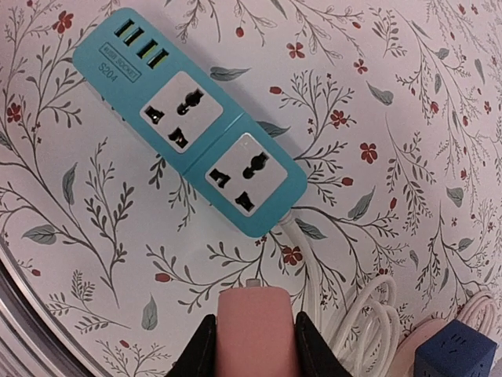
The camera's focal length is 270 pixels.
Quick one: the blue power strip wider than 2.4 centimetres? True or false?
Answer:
True.
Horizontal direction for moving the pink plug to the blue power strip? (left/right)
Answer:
left
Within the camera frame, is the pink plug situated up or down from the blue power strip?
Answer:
down
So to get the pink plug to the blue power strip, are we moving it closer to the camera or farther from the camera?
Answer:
farther
